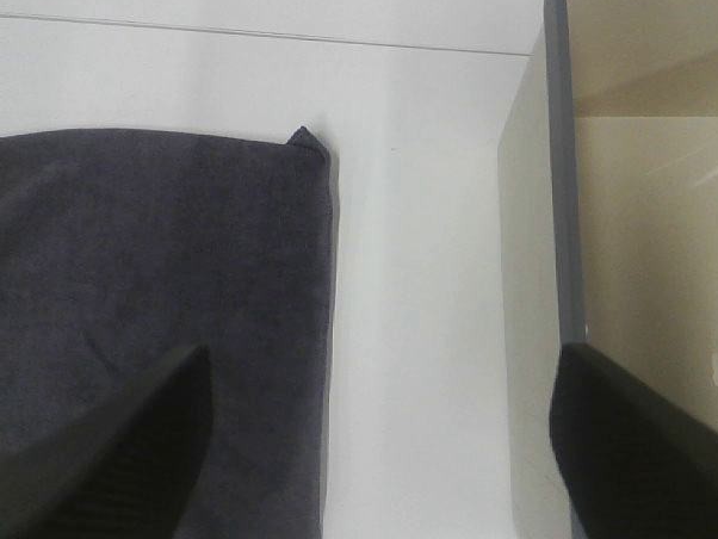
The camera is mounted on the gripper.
For alignment with the beige bin at pixel column 635, row 259, what lateral step should the arm take? A rough figure will do.
Answer: right by 17 centimeters
How much more forward travel do the fingers need to be level with the beige bin at pixel column 635, row 259? A rough figure will do.
Answer: approximately 25 centimeters
Compute the distance between the fingertips and the dark charcoal-grey towel at pixel column 149, row 241. A rough figure will do.
Answer: approximately 32 centimeters
